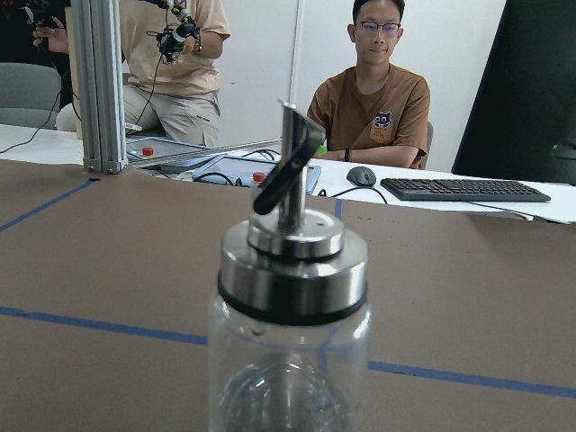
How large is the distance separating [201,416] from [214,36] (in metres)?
1.661

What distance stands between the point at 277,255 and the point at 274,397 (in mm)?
46

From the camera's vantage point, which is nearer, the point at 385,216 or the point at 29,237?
the point at 29,237

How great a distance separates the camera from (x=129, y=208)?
1.925 feet

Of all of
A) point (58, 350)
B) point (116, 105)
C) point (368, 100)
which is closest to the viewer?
point (58, 350)

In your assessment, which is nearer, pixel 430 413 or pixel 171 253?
pixel 430 413

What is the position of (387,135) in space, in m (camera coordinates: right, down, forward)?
(0.369, -0.298, 1.564)

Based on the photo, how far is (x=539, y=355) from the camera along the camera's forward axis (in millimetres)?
359

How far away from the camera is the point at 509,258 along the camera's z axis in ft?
1.767

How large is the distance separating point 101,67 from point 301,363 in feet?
2.133

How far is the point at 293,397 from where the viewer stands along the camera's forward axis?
13.2 cm

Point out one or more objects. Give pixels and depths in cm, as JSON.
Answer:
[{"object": "bottle", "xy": [288, 352], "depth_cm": 12.7}]

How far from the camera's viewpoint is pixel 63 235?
19.37 inches

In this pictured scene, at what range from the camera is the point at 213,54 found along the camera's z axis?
5.583 ft

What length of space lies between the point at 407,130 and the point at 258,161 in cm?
65.1

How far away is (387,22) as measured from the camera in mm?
1454

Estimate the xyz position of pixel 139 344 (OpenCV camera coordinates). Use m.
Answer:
(-0.119, 0.103, 0.330)

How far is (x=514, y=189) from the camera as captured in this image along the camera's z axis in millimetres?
1162
